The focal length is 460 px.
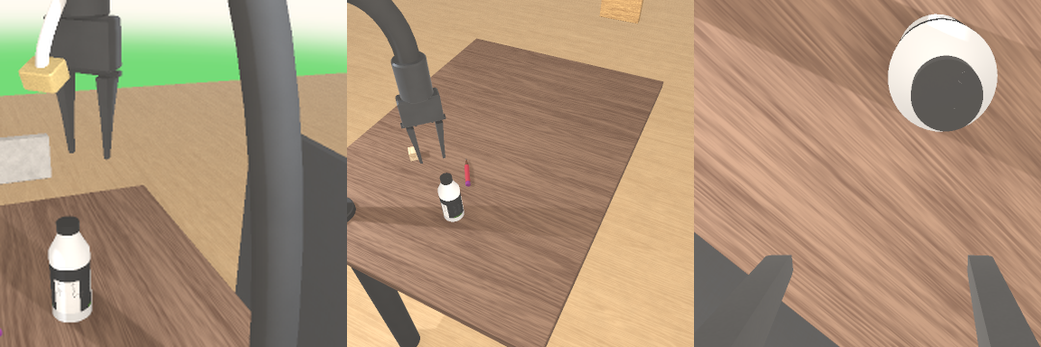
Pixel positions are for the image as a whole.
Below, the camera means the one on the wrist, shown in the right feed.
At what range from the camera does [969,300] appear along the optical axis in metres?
0.391

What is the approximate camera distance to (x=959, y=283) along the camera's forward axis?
15.20 inches

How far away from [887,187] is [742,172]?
112 millimetres

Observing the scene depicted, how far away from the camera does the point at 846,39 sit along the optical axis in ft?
1.066

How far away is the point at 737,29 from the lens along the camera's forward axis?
332mm

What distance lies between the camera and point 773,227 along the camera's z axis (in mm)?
385

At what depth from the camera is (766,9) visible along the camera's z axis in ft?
1.064

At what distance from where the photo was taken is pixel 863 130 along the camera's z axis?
0.347 metres

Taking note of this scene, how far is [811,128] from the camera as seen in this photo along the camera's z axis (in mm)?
351

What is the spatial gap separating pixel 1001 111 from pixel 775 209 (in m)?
0.192

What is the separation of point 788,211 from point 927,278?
0.127 metres

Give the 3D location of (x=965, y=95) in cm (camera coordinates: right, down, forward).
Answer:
(4.0, -3.2, 18.8)

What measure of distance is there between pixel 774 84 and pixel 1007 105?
169 mm

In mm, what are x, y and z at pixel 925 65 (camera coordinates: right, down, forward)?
(24, -45, 189)
